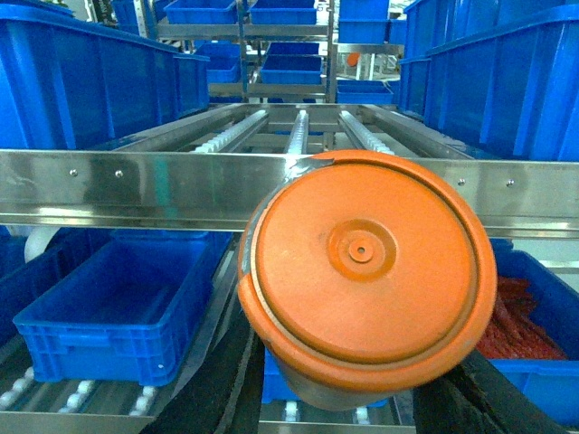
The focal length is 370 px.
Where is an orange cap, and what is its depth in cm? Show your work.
Position in the image: (362, 271)
Opposite edges: (281, 189), (456, 364)
Size in the image = √((456 − 281)² + (364 − 189)²) = 247 px
Actual size ≈ 4.3 cm
Depth = focal length × actual size / size in the image = 370 × 4.3 / 247 = 6.4 cm
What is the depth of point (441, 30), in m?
0.850
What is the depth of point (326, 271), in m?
0.065
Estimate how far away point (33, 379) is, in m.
0.812
